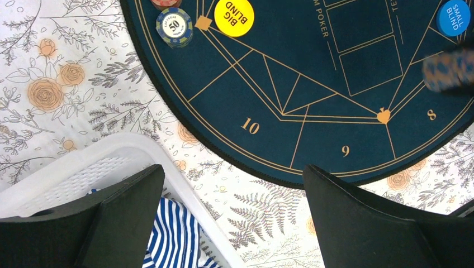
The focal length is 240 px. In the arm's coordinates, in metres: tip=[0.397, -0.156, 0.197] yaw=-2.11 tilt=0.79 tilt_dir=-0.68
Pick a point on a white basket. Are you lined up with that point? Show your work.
White basket: pixel (94, 167)
Spot straight below the gripper: (217, 138)
Error right in the image ≈ -0.125 m
Error up in the image ≈ -0.019 m
Image right, in the arm's axes = (cos(yaw), sin(yaw)) = (cos(-2.11), sin(-2.11)) = (-0.513, -0.858)
Image up, in the arm's axes = (-sin(yaw), cos(yaw)) = (0.858, -0.513)
Move = error right × image right + error up × image up = -0.125 × (-0.513, -0.858) + (-0.019) × (0.858, -0.513) = (0.048, 0.117) m
New position = tip + move = (0.397, -0.156) + (0.048, 0.117) = (0.445, -0.039) m
Length of the move = √(0.048² + 0.117²) = 0.126 m
Lined up (within 0.02 m)? 0.126 ≥ 0.02, so no
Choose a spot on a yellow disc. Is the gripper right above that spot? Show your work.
Yellow disc: pixel (234, 16)
Spot straight below the gripper: (217, 138)
Error right in the image ≈ 0.022 m
Error up in the image ≈ 0.156 m
Image right, in the arm's axes = (cos(yaw), sin(yaw)) = (cos(-2.11), sin(-2.11)) = (-0.513, -0.858)
Image up, in the arm's axes = (-sin(yaw), cos(yaw)) = (0.858, -0.513)
Move = error right × image right + error up × image up = 0.022 × (-0.513, -0.858) + 0.156 × (0.858, -0.513) = (0.123, -0.099) m
New position = tip + move = (0.397, -0.156) + (0.123, -0.099) = (0.520, -0.255) m
Length of the move = √(0.123² + (-0.099)²) = 0.158 m
Lined up (within 0.02 m)? 0.158 ≥ 0.02, so no
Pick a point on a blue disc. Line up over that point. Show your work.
Blue disc: pixel (453, 18)
Spot straight below the gripper: (217, 138)
Error right in the image ≈ 0.339 m
Error up in the image ≈ 0.172 m
Image right, in the arm's axes = (cos(yaw), sin(yaw)) = (cos(-2.11), sin(-2.11)) = (-0.513, -0.858)
Image up, in the arm's axes = (-sin(yaw), cos(yaw)) = (0.858, -0.513)
Move = error right × image right + error up × image up = 0.339 × (-0.513, -0.858) + 0.172 × (0.858, -0.513) = (-0.026, -0.379) m
New position = tip + move = (0.397, -0.156) + (-0.026, -0.379) = (0.371, -0.535) m
Length of the move = √((-0.026)² + (-0.379)²) = 0.380 m
Lined up to begin with (within 0.02 m)? 0.380 ≥ 0.02, so no
